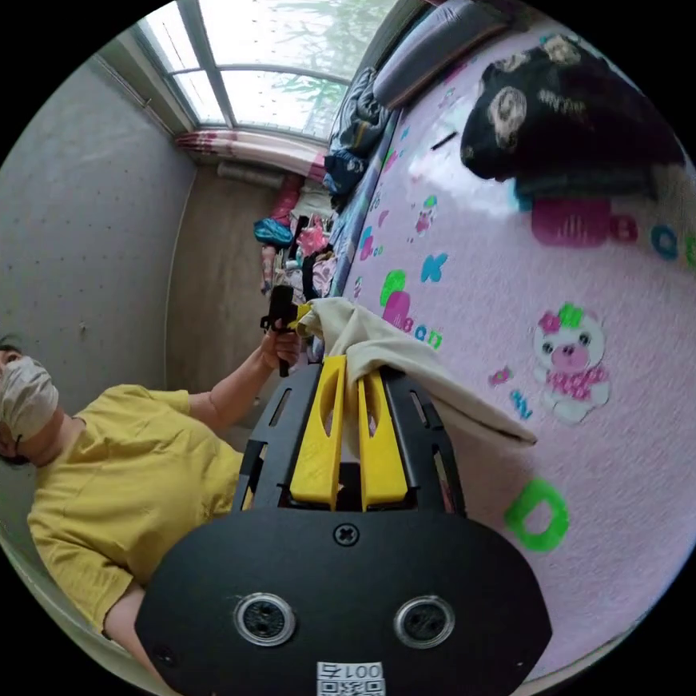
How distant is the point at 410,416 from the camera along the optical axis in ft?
0.270

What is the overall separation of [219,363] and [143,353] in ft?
4.322

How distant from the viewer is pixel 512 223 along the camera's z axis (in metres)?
0.335

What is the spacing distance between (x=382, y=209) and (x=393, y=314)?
662 millimetres

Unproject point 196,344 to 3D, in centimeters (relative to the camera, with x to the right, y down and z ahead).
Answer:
(-263.2, -8.5, 340.4)

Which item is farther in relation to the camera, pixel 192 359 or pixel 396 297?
pixel 192 359

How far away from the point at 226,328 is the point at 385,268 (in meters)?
3.359

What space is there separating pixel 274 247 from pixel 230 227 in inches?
38.38

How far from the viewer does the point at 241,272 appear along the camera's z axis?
3.319 metres

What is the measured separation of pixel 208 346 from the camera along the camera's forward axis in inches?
135.59

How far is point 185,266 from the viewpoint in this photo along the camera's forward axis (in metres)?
3.108

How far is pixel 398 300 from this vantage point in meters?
0.733

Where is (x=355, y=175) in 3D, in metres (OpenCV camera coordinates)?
(0.055, -1.239, 1.360)

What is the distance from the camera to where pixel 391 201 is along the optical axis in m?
0.941

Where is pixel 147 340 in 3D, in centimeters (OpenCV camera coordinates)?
(-318.0, -17.5, 274.2)

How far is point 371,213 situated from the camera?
1.181 m

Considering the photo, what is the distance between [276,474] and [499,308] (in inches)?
17.16

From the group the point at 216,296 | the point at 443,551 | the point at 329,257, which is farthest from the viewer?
the point at 216,296

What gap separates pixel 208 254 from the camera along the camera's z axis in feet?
10.294

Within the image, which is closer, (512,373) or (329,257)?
(512,373)

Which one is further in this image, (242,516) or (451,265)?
(451,265)

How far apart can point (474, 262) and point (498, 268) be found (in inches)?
2.90

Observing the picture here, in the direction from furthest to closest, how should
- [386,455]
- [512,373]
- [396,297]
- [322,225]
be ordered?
[322,225] → [396,297] → [512,373] → [386,455]
